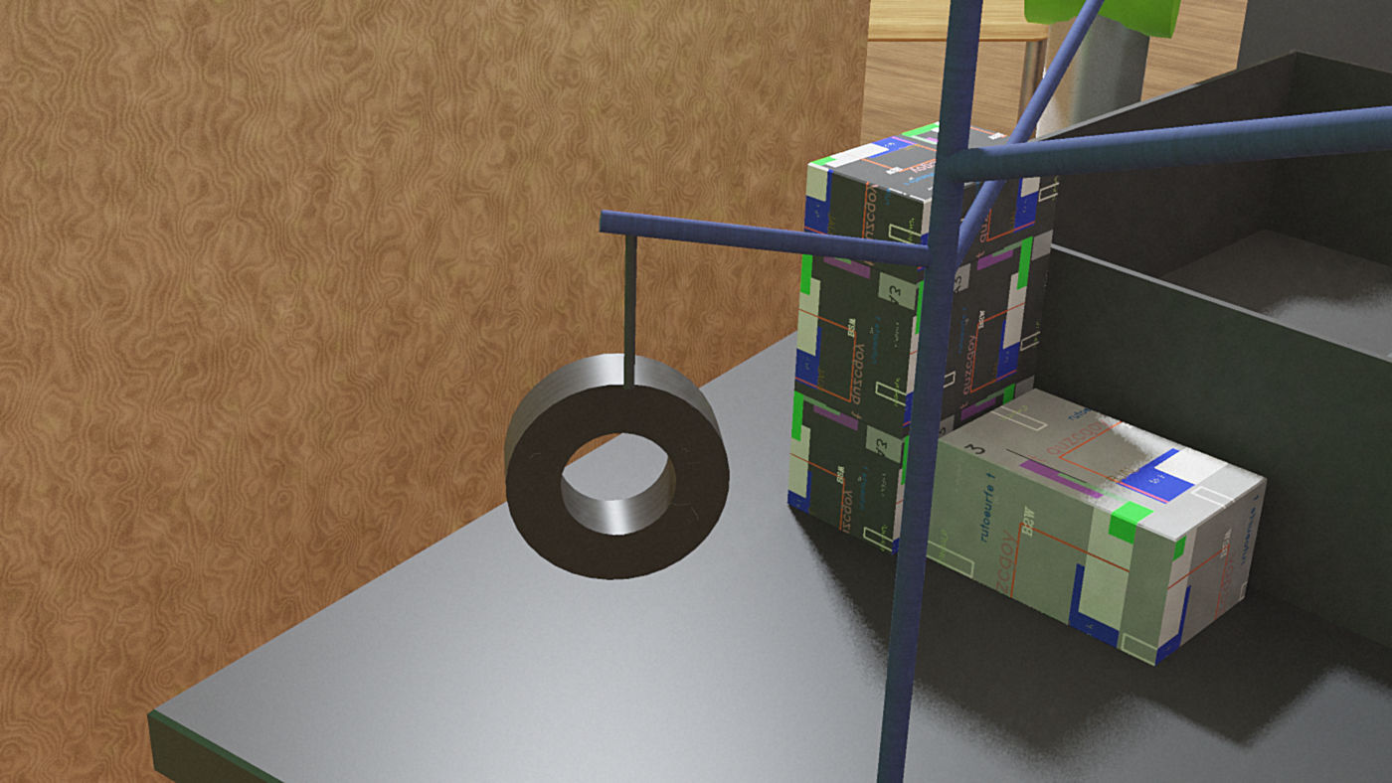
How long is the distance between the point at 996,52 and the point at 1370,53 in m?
2.416

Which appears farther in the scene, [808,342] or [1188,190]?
[1188,190]

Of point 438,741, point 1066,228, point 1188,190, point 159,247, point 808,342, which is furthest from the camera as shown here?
point 1188,190

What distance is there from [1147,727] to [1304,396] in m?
0.154

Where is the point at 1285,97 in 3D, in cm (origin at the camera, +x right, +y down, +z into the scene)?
(36.8, -18.3, 110.9)

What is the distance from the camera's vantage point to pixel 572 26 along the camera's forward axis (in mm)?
1137

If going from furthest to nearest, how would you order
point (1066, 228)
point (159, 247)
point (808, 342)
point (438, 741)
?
point (1066, 228)
point (159, 247)
point (808, 342)
point (438, 741)

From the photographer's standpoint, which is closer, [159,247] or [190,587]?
[159,247]

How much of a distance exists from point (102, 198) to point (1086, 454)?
0.489 meters

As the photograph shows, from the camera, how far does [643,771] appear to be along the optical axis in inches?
25.16

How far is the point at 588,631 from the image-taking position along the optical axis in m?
0.718

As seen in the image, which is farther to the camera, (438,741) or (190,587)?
(190,587)

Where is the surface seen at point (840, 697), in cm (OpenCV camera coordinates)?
(5.6, 11.8, 68.3)

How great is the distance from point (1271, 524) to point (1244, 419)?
0.152 feet

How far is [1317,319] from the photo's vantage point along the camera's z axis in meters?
1.020

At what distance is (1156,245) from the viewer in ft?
3.458

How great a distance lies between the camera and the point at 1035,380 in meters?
0.815

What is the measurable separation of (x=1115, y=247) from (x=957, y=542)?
0.323 meters

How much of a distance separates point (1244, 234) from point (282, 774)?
0.744 m

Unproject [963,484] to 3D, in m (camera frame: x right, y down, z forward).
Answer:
(0.113, 0.039, 0.748)

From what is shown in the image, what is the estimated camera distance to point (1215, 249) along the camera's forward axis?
43.74 inches

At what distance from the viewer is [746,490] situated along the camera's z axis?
826mm

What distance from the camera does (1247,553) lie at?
0.740 metres
